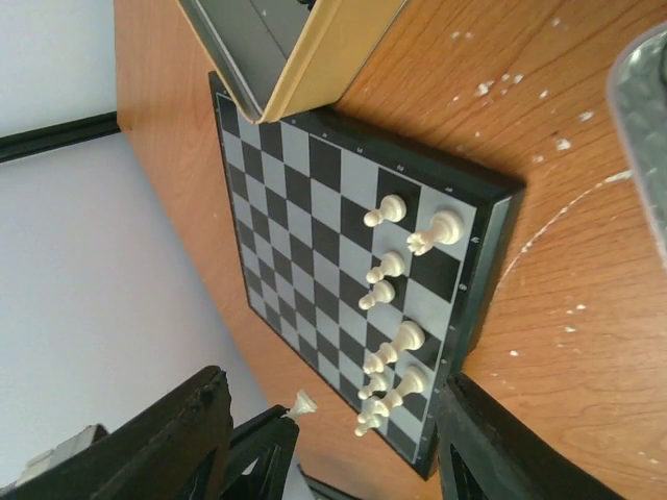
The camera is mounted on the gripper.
Prompt: How far from the surface at (x=380, y=82) is the surface at (x=280, y=66)? Use a full sentence.
Response: The real-world distance between the surface at (x=280, y=66) and the surface at (x=380, y=82) is approximately 3.2 in.

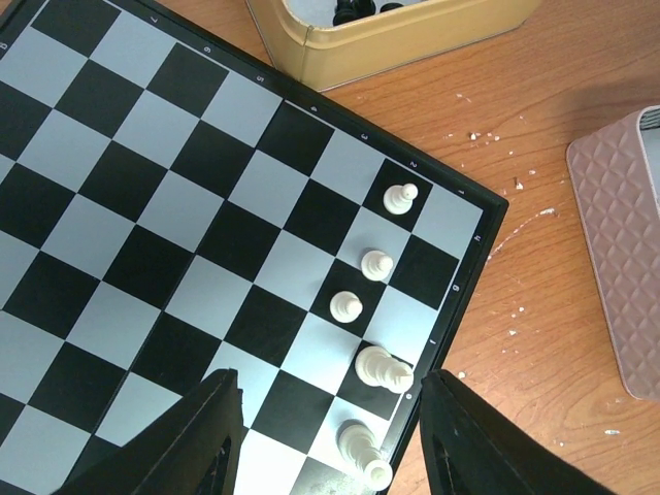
Prompt: How far from the surface at (x=203, y=292) is the surface at (x=360, y=458)? Use a full sentence.
Response: The real-world distance between the surface at (x=360, y=458) and the surface at (x=203, y=292) is approximately 4.2 in.

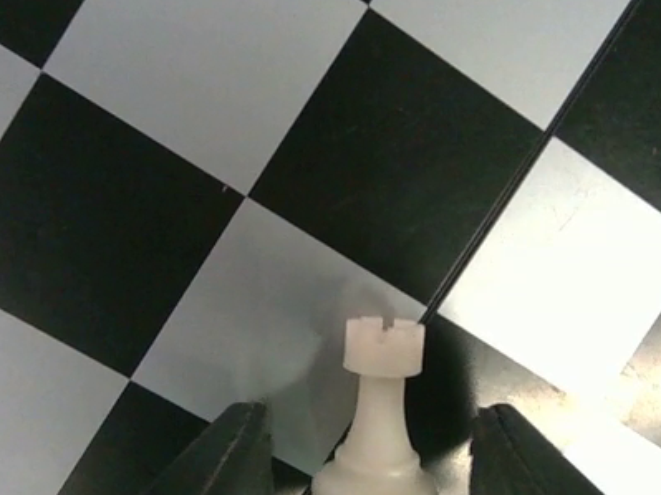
Prompt: How far from the surface at (x=545, y=216) is the surface at (x=545, y=264)? Use a full sentence.
Response: The real-world distance between the surface at (x=545, y=264) and the surface at (x=545, y=216) is approximately 0.3 in.

